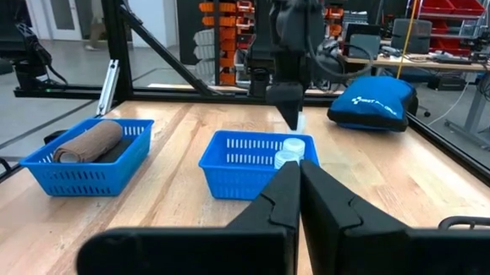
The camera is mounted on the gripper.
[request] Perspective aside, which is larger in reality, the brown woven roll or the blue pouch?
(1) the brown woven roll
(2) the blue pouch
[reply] (2)
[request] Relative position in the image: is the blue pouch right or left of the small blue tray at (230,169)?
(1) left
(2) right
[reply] (2)
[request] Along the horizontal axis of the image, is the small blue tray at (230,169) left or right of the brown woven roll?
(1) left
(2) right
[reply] (2)
